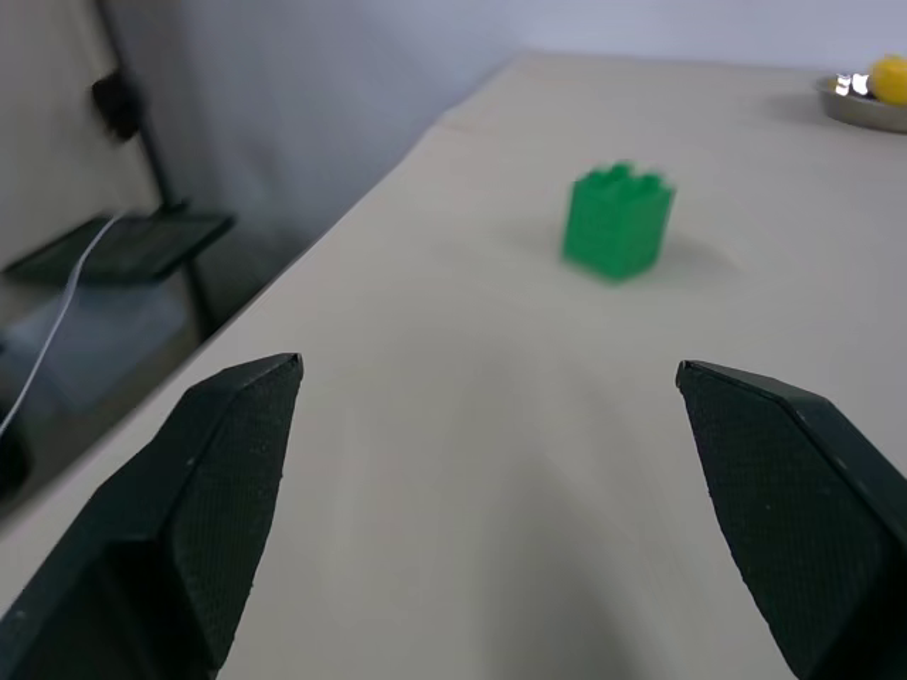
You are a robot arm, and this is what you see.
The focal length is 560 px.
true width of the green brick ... 4.7 cm
